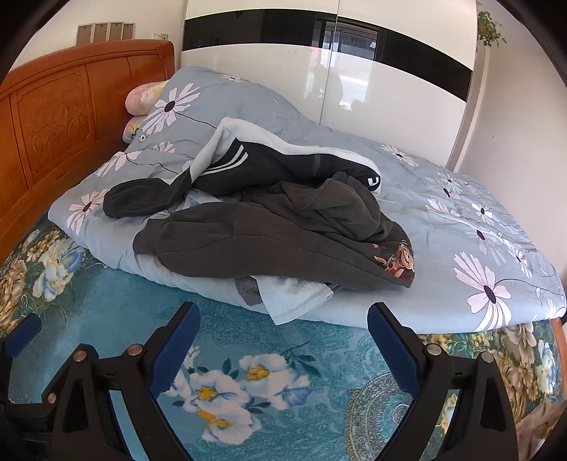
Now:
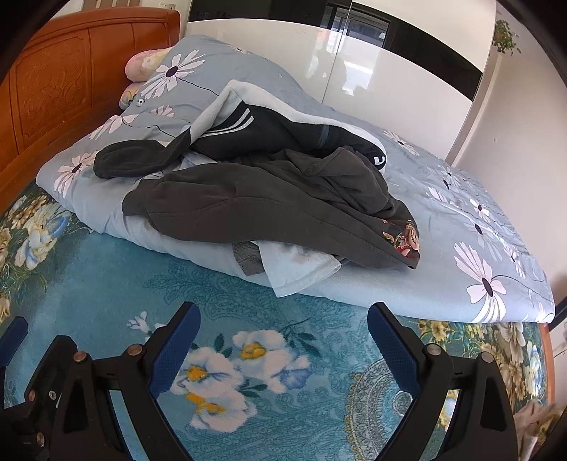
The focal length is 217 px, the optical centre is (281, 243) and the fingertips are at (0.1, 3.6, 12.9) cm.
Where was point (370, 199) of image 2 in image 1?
[360, 226]
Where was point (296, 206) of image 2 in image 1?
[289, 241]
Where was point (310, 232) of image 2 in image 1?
[304, 264]
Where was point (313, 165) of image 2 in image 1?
[303, 201]
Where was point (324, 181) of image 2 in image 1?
[315, 214]
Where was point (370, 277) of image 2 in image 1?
[364, 299]
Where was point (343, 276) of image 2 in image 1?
[338, 301]
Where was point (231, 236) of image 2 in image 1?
[233, 272]
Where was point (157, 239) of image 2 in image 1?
[167, 275]
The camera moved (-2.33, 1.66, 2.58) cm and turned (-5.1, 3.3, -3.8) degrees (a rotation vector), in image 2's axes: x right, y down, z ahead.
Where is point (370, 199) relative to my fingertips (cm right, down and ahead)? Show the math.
Match in image 1: (360, 226)
Lens distortion: too large to triangulate
Depth ~ 28.1 cm
Right of the camera ~ 12.3 cm
Down from the camera ~ -6.2 cm
From the fingertips = (right, down, depth) - fingertips = (12.3, -6.2, 28.1) - (0.1, 3.6, 12.9) = (12.2, -9.8, 15.2) cm
If I closed now, would that point be between the fingertips? no
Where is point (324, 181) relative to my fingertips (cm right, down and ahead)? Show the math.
Match in image 1: (315, 214)
Lens distortion: small
Without the rotation = (315, 214) rotated by (5.1, -3.3, 3.8) degrees = (305, 196)
Parallax in x = 305 - 324 = -19 px
Pixels from centre = 305 - 281 = 24 px
Depth = (focal length * move right - pixels from centre * move ahead) / parallax = (217 * (-2.33) - 24 * 2.58) / (-19) = (-505.61 - 61.92) / (-19) = -567.53 / (-19) = 29.9 cm
Right of the camera ~ 6.1 cm
Down from the camera ~ -8.9 cm
From the fingertips = (right, down, depth) - fingertips = (6.1, -8.9, 29.9) - (0.1, 3.6, 12.9) = (6.0, -12.5, 17.0) cm
If I closed now, would that point be between the fingertips? no
